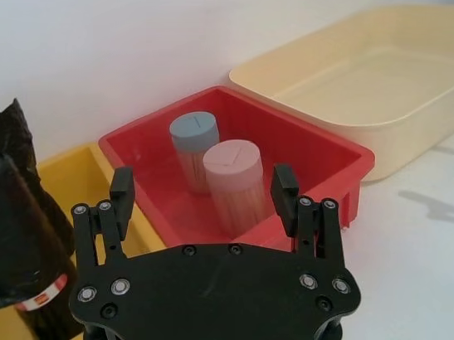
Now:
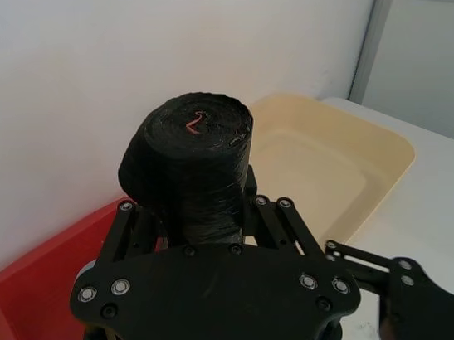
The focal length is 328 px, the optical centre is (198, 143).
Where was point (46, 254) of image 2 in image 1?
[148, 123]
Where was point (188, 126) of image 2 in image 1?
moved
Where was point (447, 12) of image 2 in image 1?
out of view
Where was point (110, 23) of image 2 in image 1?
out of view
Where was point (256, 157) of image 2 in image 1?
[350, 74]
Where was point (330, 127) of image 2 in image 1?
[438, 32]
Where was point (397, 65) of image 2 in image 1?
out of view
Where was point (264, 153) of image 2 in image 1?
[359, 70]
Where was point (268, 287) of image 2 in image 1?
on the gripper
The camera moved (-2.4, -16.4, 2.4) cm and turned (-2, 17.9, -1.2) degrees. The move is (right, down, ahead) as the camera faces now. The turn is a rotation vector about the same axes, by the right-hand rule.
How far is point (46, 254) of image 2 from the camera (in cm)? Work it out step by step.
Match in image 1: (148, 123)
Lens distortion: small
With the camera's turn undone = (148, 123) rotated by (2, -17.9, 1.2) degrees = (34, 106)
Parallax in y = 106 - 254 = -148 px
Pixels from centre = 106 - 143 = -37 px
Depth = (focal length × move down - pixels from centre × move ahead) / parallax = (328 × (-16.4) - (-37) × 2.4) / (-148) = (-5379.2 - (-88.8)) / (-148) = -5290.4 / (-148) = 35.7 cm
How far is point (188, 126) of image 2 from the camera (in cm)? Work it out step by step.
Match in image 1: it moved, so can't triangulate
Depth ≈ 13.2 cm
